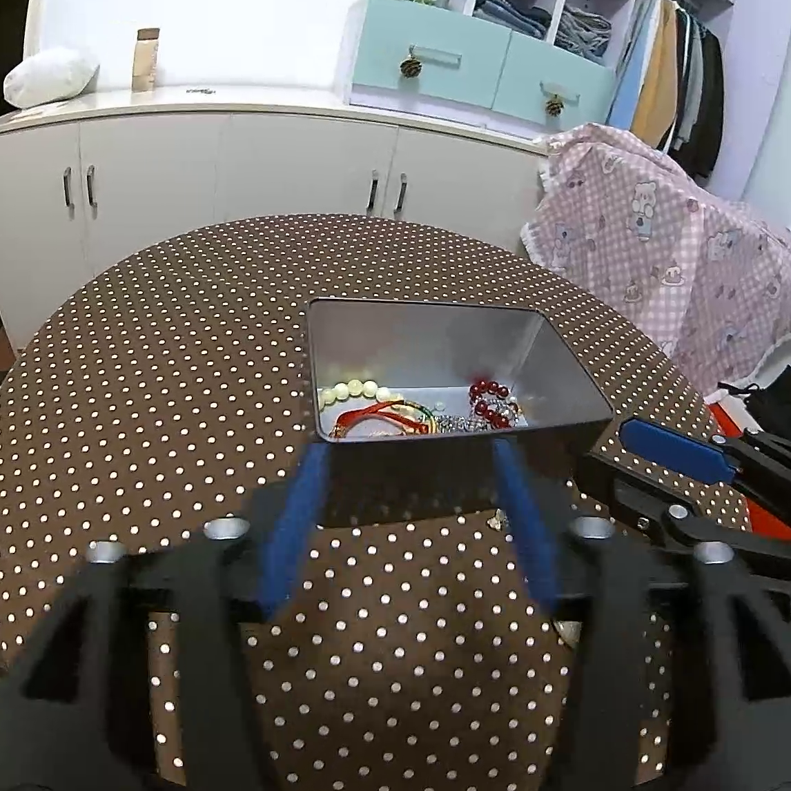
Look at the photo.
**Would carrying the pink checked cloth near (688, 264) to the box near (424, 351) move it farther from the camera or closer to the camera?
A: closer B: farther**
A

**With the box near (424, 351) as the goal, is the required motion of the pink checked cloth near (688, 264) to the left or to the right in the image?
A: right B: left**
B

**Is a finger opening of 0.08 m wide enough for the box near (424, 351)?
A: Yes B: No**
B

